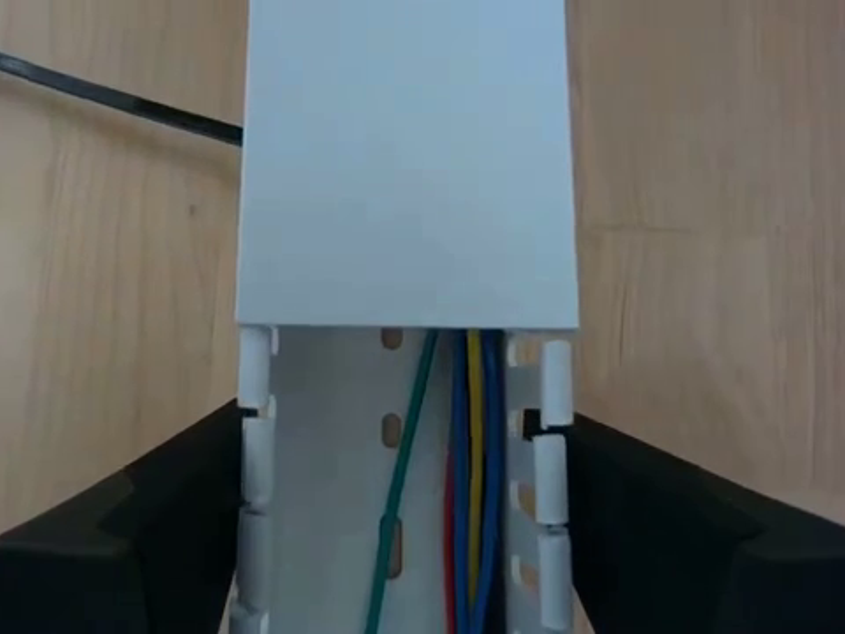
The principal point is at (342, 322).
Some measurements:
Vector, fingertips to the thin black strip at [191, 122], camera axes x forward, y right, z down, inches.
=> (1.1, -1.8, -2.7)
